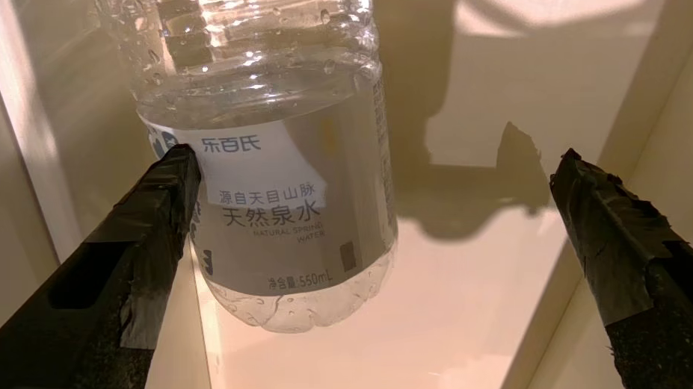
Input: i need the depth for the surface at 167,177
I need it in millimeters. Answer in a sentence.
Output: The camera is separated from the surface at 167,177 by 108 millimeters.
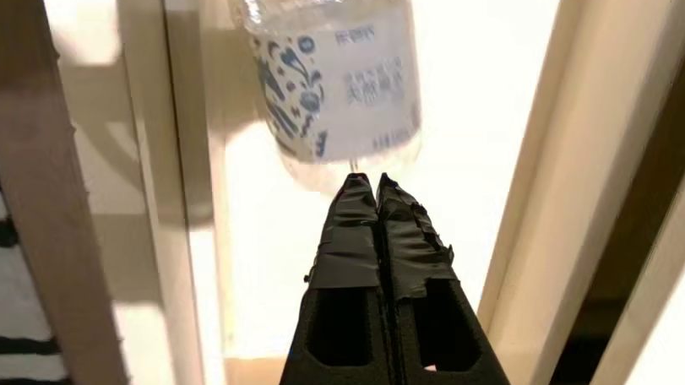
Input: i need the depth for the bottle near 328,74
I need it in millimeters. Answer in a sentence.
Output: The camera is separated from the bottle near 328,74 by 206 millimeters.
